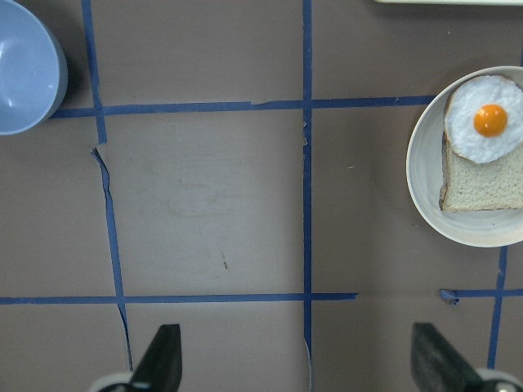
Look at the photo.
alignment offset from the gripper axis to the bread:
Right: 23 centimetres and up: 4 centimetres
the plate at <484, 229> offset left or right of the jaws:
Right: 25 centimetres
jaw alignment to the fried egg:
Right: 22 centimetres and up: 12 centimetres
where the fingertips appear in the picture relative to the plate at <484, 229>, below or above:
Below
